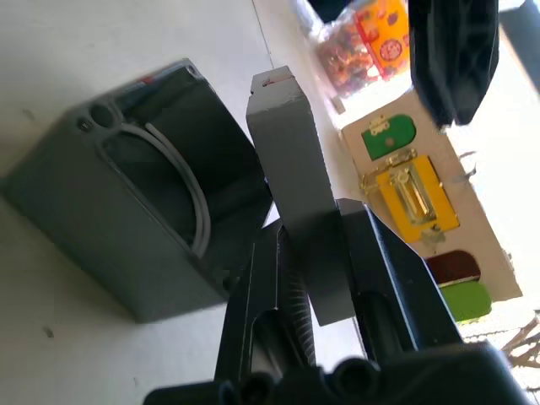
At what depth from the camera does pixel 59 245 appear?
0.092 m

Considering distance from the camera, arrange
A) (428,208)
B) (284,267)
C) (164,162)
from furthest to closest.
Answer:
(428,208) → (164,162) → (284,267)

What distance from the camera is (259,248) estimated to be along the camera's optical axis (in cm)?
8.2

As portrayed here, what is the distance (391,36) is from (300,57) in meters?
0.157

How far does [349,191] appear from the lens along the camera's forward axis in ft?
1.388

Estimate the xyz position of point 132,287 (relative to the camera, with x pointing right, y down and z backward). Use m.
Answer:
(-0.042, 0.026, -0.098)

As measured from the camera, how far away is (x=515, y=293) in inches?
15.39

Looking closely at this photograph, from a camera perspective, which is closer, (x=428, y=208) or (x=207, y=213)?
(x=207, y=213)

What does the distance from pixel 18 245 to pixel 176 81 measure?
7.2cm

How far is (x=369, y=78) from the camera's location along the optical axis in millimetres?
557

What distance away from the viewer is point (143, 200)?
82 mm

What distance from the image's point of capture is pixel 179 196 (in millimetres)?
138

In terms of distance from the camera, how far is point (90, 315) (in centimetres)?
9.2

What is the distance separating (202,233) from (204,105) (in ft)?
0.167

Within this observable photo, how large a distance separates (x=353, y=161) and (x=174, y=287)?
0.415 m

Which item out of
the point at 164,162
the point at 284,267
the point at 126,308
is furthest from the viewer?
the point at 164,162

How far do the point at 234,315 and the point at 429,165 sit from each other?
41.7cm

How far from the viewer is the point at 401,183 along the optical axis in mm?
427

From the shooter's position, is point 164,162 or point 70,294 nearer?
point 70,294

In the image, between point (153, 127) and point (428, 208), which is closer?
point (153, 127)

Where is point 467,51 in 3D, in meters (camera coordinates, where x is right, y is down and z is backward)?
(0.071, -0.053, -0.117)

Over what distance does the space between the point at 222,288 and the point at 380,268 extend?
0.043 meters

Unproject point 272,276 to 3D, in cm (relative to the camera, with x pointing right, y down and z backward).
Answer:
(0.0, 1.6, -7.0)
